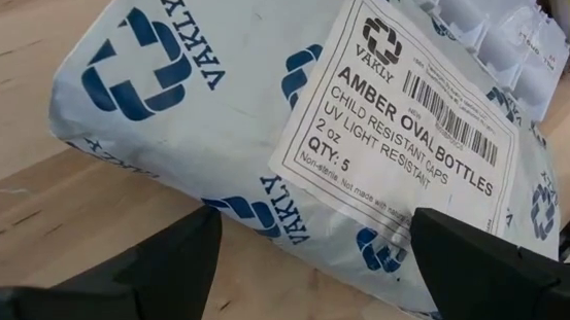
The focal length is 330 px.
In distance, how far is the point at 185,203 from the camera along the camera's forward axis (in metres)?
0.13

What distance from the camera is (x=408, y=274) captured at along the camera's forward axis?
0.361 ft

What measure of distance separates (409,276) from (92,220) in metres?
0.11

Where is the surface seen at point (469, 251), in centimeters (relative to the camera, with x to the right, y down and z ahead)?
(4.3, 2.1, 7.6)

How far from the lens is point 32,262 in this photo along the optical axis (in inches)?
4.33

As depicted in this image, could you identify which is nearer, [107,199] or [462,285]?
[462,285]

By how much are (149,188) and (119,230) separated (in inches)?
0.72

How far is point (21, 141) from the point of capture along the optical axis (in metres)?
0.11

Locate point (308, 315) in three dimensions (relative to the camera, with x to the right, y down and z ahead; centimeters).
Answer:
(1.1, 7.3, 15.7)

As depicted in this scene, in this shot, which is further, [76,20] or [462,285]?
[76,20]

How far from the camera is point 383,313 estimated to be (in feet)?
0.58

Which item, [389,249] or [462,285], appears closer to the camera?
[462,285]

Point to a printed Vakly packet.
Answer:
(262, 116)

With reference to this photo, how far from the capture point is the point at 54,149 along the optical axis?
0.368 ft

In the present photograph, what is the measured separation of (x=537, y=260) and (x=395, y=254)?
0.04 meters

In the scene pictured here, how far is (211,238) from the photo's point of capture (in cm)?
9.4

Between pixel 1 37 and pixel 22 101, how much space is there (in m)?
0.02

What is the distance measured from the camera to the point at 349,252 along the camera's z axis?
10.2 centimetres
